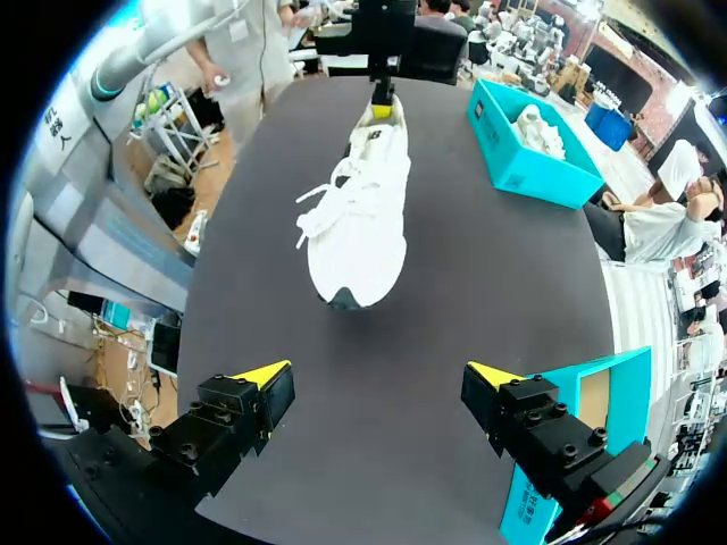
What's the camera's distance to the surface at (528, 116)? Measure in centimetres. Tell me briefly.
Estimated at 49.1 cm.
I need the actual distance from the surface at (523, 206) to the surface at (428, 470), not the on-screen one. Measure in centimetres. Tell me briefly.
Approximately 57.8 cm.
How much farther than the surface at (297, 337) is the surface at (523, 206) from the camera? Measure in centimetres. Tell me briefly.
Roughly 11.4 cm.
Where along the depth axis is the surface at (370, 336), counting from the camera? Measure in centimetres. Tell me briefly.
About 36.5 cm from the camera.
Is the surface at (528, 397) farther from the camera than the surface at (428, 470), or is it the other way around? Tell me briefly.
The surface at (428, 470) is the more distant one.
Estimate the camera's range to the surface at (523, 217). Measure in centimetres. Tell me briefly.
About 46.0 cm.
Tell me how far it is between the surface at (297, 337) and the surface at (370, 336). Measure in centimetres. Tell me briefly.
roughly 11.9 cm
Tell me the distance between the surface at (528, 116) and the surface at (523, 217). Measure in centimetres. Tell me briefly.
Roughly 37.7 cm in a straight line.
